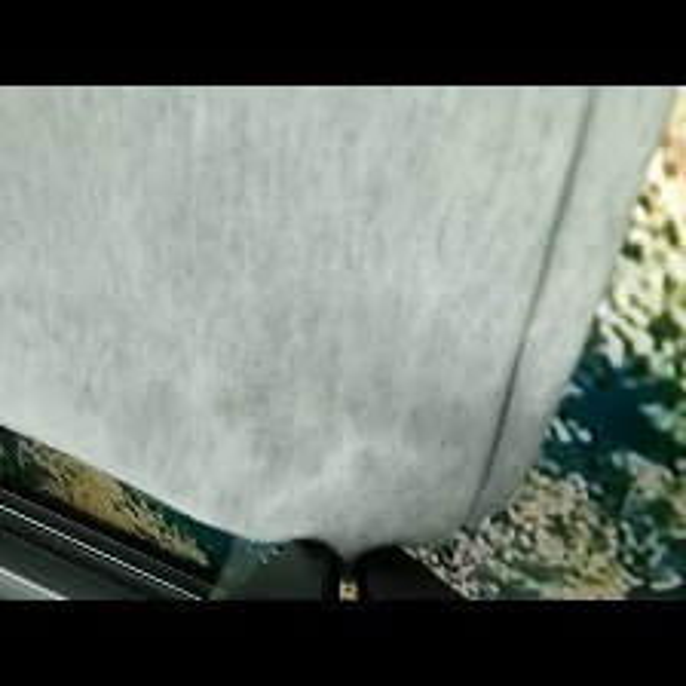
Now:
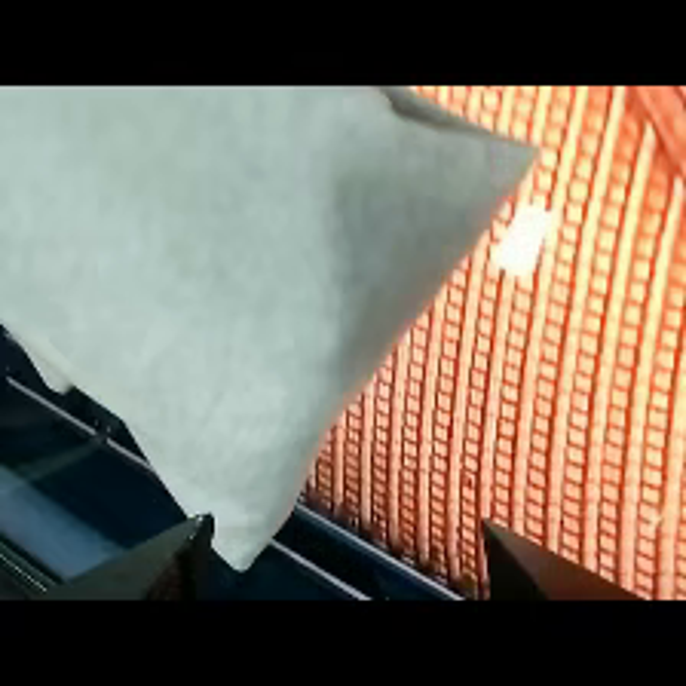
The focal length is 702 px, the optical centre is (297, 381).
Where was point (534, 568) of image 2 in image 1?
on the gripper
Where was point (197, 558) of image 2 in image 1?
on the gripper
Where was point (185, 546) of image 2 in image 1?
on the gripper
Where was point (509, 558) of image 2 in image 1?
on the gripper
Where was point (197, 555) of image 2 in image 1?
on the gripper
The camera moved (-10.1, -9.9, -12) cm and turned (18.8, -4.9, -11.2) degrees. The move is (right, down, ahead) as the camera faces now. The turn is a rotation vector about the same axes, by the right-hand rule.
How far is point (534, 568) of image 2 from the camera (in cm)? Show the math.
In image 1: it moves with the camera, so can't triangulate
Estimated depth ≈ 15.5 cm
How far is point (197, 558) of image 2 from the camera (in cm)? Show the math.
In image 1: it moves with the camera, so can't triangulate
Estimated depth ≈ 18.1 cm
